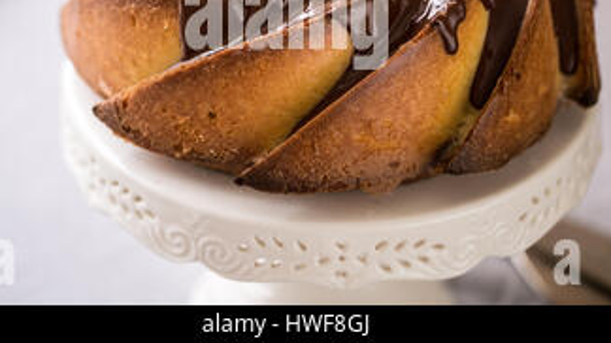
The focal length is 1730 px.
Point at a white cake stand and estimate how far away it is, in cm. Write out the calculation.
Location: (327, 221)
Edge pixels: (89, 202), (557, 221)
Size in pixels = √((557 − 89)² + (221 − 202)²) = 468 px
Actual size ≈ 21.0 cm
Distance from the camera = focal length × actual size / size in pixels = 1730 × 21.0 / 468 = 77.6 cm
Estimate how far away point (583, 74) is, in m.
0.819
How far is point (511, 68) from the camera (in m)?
0.775
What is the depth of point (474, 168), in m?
0.778
